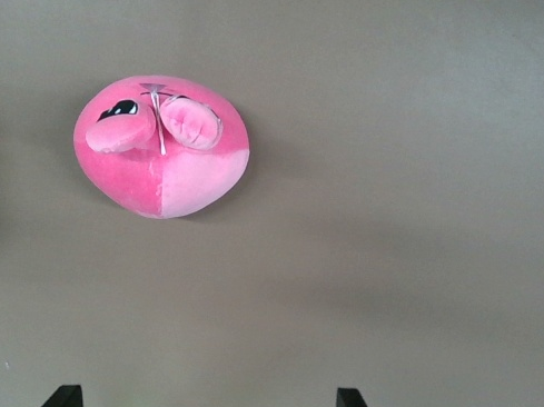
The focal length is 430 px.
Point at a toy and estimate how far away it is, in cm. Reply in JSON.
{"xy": [164, 157], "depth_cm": 40.6}
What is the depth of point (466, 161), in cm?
55.9
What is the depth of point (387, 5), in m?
0.494
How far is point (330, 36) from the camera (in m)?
0.504
